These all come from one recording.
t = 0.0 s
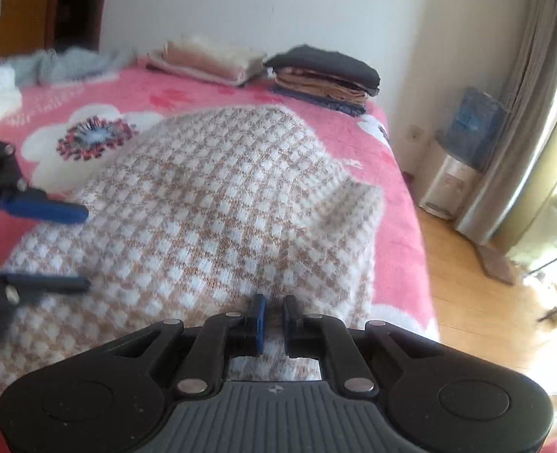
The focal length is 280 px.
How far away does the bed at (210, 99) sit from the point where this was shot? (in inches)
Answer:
20.4 inches
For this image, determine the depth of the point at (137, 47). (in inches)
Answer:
56.0 inches
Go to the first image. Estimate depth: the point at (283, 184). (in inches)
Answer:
6.1 inches
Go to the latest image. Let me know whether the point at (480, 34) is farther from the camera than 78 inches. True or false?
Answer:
false
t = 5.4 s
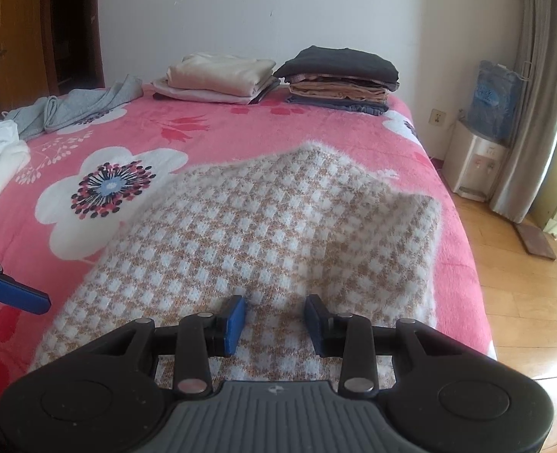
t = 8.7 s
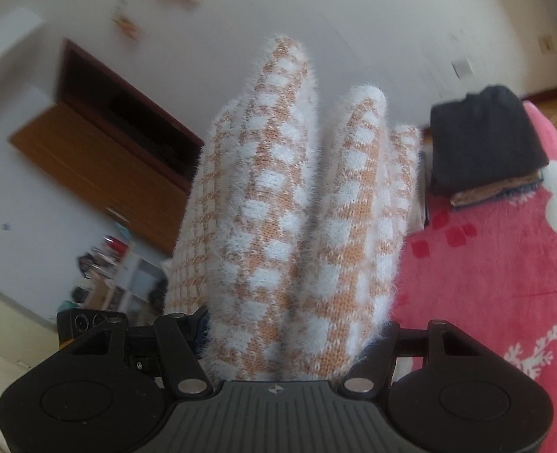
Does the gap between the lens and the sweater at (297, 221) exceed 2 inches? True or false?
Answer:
true
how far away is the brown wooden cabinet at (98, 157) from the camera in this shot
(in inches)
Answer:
77.1 inches
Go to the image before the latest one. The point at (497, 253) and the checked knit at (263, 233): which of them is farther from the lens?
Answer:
the point at (497, 253)
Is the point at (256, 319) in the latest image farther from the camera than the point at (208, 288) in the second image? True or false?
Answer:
false
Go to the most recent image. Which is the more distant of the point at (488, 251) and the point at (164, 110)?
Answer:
the point at (164, 110)
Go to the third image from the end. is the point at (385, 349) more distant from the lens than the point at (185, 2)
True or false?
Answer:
false
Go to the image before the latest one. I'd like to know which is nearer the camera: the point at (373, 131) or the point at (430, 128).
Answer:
the point at (373, 131)
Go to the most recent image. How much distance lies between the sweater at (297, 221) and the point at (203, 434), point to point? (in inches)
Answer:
2.5 inches
